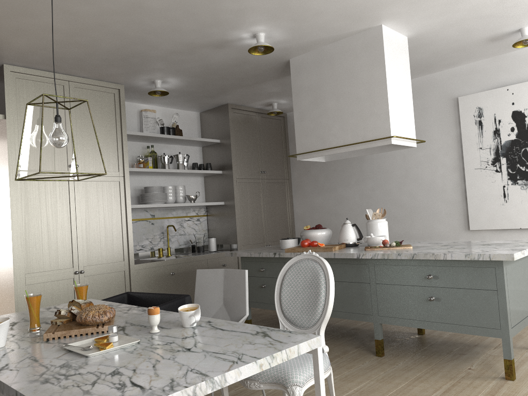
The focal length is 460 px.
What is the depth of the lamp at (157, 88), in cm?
435.4
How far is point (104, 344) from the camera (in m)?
1.677
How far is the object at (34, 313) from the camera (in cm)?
201.3
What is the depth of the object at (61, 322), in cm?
200.8
